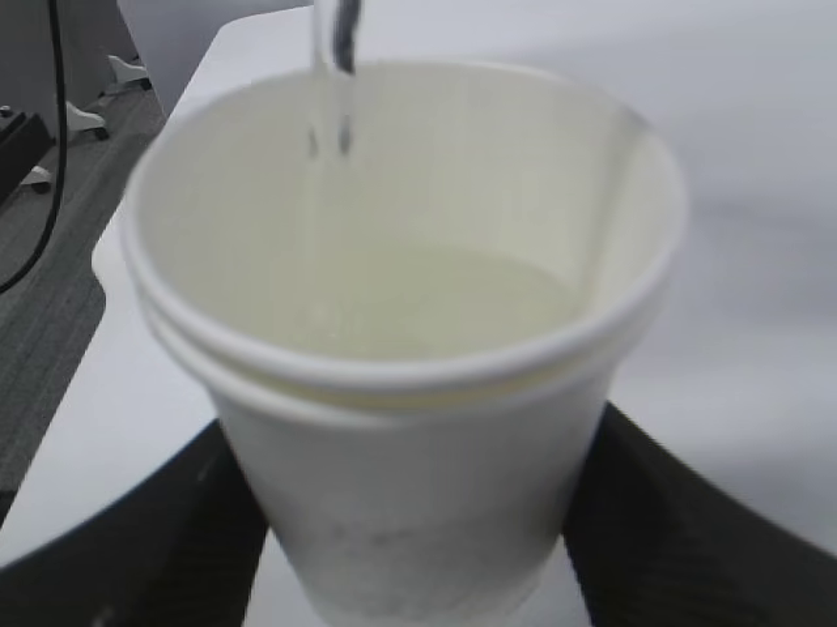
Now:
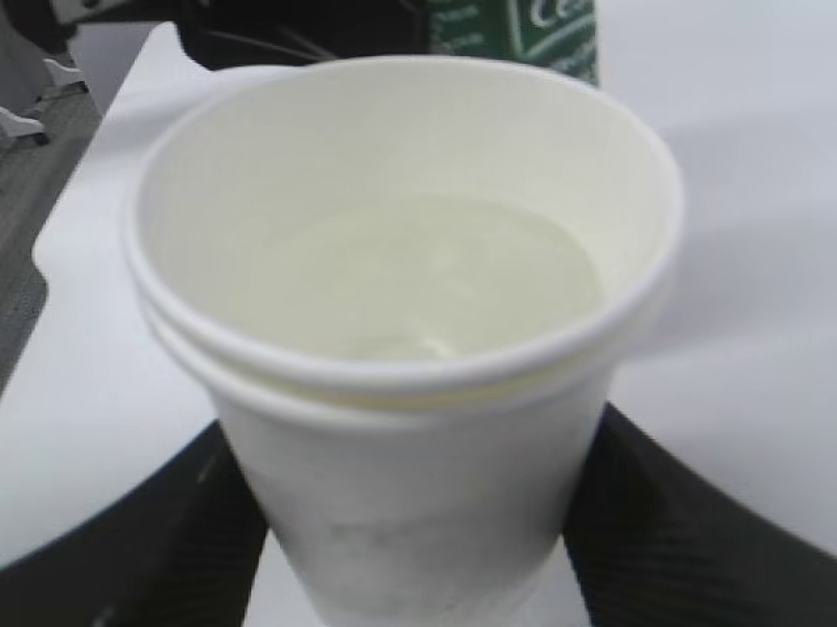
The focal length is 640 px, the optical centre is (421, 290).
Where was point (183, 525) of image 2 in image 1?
on the gripper
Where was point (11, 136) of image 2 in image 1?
[73, 130]
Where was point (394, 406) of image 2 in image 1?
moved
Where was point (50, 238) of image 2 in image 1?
[108, 242]
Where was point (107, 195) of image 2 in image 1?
hidden
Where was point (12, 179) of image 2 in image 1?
[72, 172]
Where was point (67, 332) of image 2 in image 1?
[121, 348]
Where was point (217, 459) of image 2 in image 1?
on the gripper
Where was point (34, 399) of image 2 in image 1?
[83, 422]
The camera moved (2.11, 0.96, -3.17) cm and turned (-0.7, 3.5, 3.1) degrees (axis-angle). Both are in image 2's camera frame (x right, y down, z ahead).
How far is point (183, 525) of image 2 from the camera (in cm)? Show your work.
Match in image 1: it moves with the camera, so can't triangulate
Depth by eye ~ 7.5 cm
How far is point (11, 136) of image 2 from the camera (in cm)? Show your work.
Match in image 1: (73, 130)
Lens distortion: small
With the camera's turn undone = (73, 130) rotated by (0.7, -3.5, -3.1) degrees = (11, 137)
Parallax in y = 137 - 136 = 1 px, too small to triangulate
Depth by eye ~ 273.6 cm
